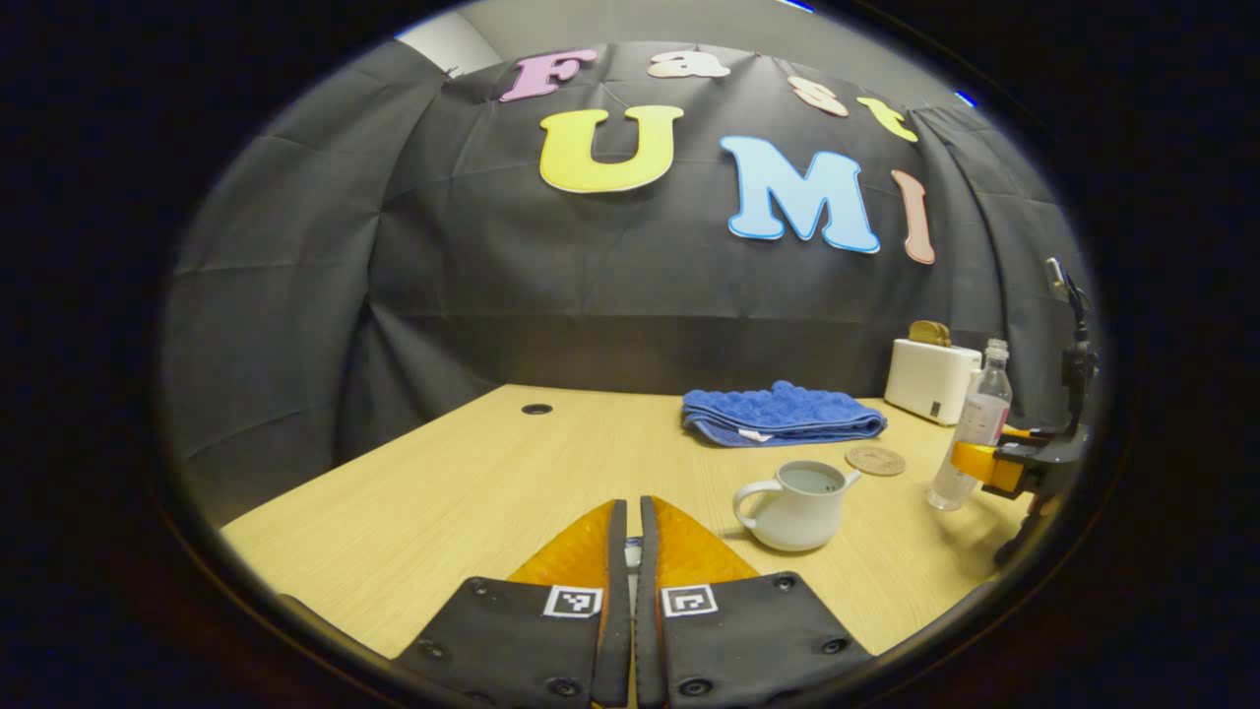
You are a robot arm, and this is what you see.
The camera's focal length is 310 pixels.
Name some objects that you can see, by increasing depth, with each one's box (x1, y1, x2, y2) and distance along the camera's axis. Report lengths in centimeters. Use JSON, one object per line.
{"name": "white ceramic cup", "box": [733, 461, 861, 551], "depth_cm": 18.8}
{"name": "round wooden coaster", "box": [846, 446, 906, 477], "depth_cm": 32.6}
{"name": "blue towel", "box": [683, 380, 887, 447], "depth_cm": 46.2}
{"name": "blue letter M", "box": [720, 136, 879, 253], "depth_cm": 55.5}
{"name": "yellow letter U", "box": [539, 105, 683, 193], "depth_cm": 57.1}

